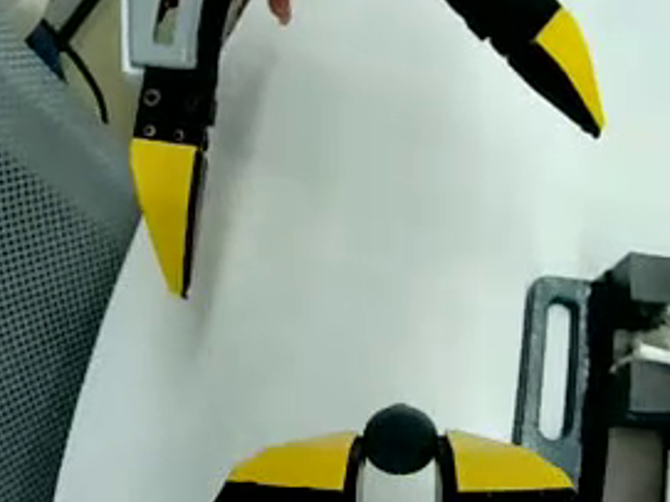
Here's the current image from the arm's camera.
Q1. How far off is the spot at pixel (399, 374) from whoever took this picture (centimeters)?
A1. 20.6 centimeters.

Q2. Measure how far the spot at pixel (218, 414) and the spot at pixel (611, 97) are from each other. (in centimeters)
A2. 25.9 centimeters.

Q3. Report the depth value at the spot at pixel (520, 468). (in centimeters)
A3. 9.0 centimeters.

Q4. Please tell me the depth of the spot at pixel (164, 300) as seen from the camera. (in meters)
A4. 0.228 meters.

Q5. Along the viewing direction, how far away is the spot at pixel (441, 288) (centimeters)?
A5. 22.0 centimeters.

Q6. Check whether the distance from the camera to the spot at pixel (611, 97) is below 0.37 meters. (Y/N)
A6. Y.

